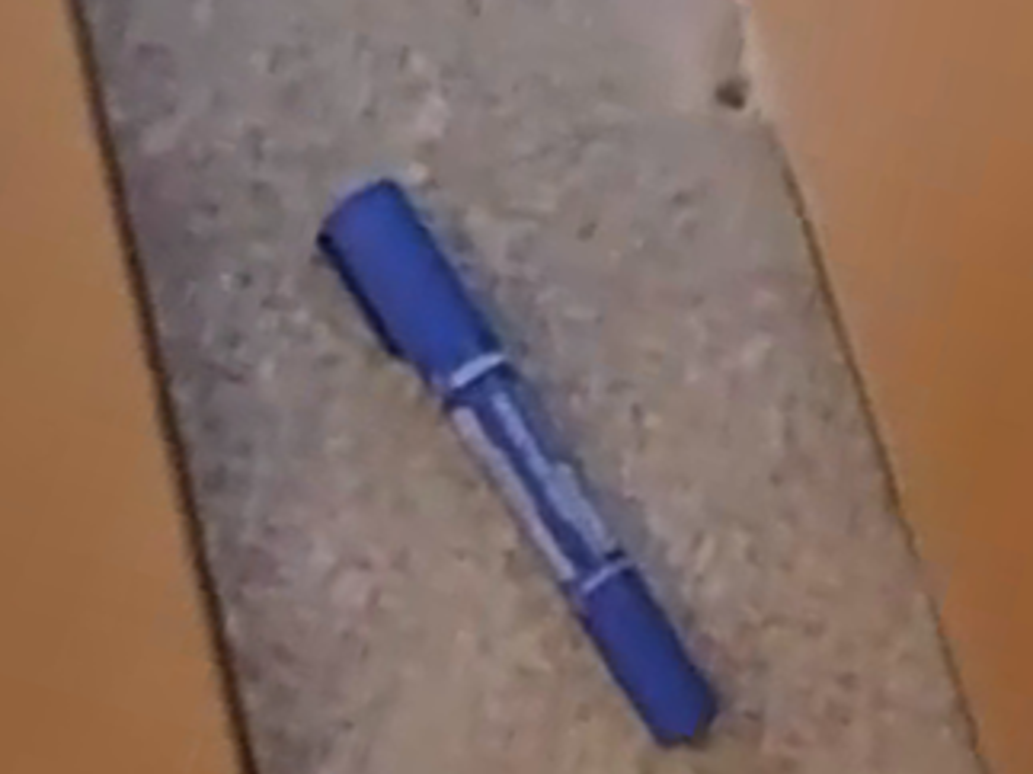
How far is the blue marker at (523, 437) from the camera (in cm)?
56.2
